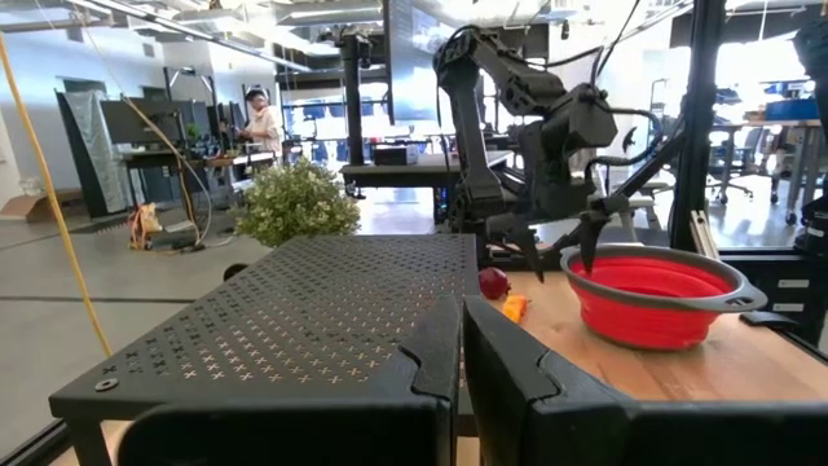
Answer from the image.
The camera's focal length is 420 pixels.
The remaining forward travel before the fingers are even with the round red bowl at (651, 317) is 297 mm.
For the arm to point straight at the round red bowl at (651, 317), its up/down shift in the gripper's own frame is 179 mm down.
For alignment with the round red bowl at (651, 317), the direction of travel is right.
